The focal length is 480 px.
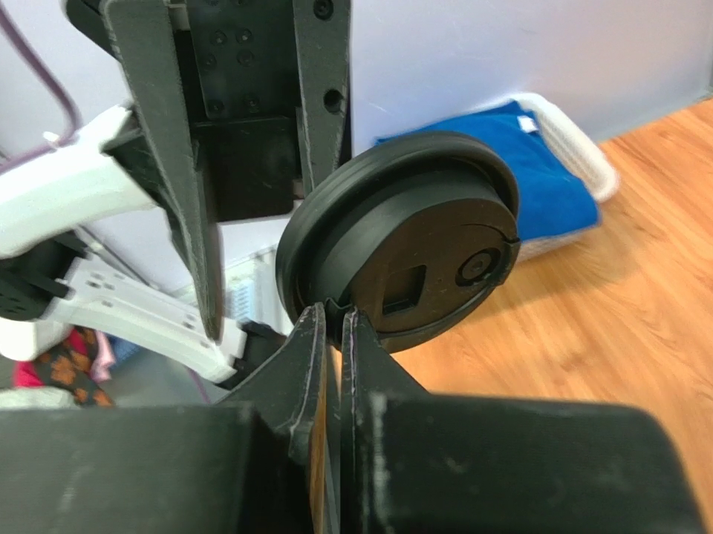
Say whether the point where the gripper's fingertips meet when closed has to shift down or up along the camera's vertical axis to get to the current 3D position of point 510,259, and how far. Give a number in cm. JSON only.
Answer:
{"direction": "up", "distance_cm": 1.9}

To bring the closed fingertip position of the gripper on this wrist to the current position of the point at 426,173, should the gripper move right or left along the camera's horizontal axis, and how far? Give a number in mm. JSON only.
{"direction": "right", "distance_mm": 28}

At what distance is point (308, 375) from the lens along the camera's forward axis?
0.091m

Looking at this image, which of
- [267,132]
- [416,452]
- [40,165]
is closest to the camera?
[416,452]

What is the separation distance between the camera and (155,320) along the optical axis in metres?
0.493

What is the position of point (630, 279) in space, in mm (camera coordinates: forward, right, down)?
(596, 333, 16)

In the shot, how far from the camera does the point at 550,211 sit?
0.550 meters

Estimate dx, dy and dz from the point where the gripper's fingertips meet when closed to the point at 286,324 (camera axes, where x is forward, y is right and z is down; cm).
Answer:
(60.6, -10.4, 7.4)

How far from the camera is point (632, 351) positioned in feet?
1.782

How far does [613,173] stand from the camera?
569mm

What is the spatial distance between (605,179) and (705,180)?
185 millimetres

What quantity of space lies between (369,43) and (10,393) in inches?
31.79

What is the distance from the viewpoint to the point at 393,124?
73.5 cm

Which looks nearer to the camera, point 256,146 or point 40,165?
point 256,146

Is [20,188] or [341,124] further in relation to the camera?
[20,188]

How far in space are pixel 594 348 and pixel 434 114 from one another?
401 mm

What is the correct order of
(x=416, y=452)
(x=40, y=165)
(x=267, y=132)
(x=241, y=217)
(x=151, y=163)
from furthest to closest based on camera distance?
1. (x=40, y=165)
2. (x=151, y=163)
3. (x=241, y=217)
4. (x=267, y=132)
5. (x=416, y=452)

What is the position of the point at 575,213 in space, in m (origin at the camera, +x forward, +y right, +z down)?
(0.546, 0.244, -0.060)

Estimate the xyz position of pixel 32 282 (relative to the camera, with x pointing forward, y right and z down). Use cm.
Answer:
(40.9, -28.8, 1.4)

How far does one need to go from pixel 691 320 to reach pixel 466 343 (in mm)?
245

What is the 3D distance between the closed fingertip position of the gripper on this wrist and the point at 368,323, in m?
0.025

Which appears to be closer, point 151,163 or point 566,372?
point 151,163

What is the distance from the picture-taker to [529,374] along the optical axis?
569 mm

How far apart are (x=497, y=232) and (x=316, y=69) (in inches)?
3.56

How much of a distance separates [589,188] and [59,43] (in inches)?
26.57

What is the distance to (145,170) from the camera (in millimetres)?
311

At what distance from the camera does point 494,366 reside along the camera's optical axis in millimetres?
591
